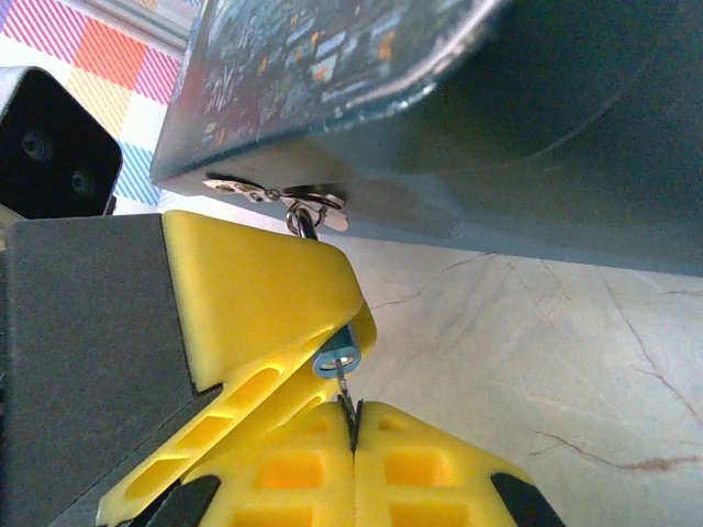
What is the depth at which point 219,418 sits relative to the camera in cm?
8.3

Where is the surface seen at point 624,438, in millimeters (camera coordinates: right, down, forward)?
(53, 33, 81)

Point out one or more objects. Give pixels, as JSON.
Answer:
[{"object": "key", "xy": [346, 393]}]

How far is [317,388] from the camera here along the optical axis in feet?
0.361

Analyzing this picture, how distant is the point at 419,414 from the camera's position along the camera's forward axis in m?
0.124

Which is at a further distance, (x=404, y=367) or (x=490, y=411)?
(x=404, y=367)

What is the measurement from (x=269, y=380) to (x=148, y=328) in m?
0.026

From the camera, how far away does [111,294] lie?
0.073 meters

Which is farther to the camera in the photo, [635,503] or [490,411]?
[490,411]

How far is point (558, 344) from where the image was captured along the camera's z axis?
9.6 centimetres

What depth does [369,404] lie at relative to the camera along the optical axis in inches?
3.45

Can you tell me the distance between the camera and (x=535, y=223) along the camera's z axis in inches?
2.96

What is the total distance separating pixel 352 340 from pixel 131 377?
1.85 inches

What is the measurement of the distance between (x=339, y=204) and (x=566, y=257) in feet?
0.171

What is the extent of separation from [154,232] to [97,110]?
73.2 cm

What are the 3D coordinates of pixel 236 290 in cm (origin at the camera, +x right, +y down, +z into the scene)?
(-1.9, 0.4, 7.5)

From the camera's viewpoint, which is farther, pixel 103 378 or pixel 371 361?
pixel 371 361

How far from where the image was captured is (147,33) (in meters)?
0.707
